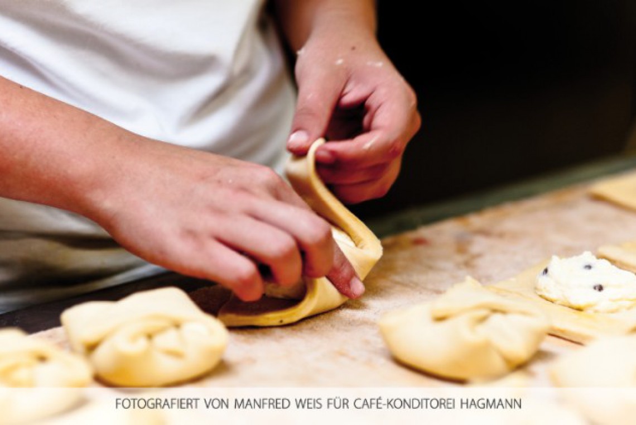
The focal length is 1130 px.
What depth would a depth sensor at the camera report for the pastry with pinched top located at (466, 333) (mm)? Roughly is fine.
556 mm
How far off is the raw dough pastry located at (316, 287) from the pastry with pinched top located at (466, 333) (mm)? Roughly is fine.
100 mm
